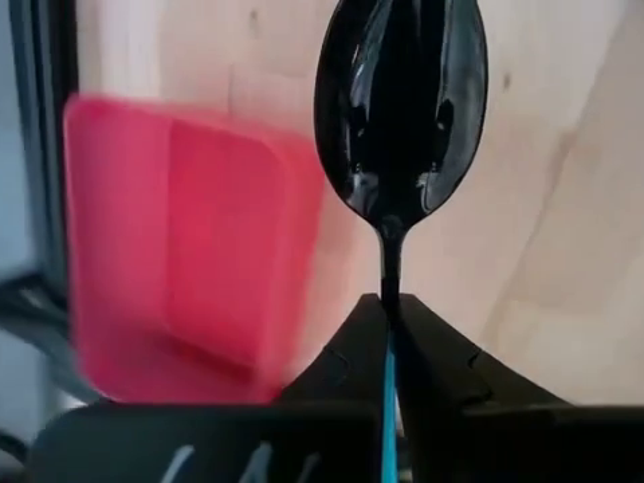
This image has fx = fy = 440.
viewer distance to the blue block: Not found.
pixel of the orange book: Not in the image.
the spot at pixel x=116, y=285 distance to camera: 28 centimetres.
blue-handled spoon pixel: x=401, y=93
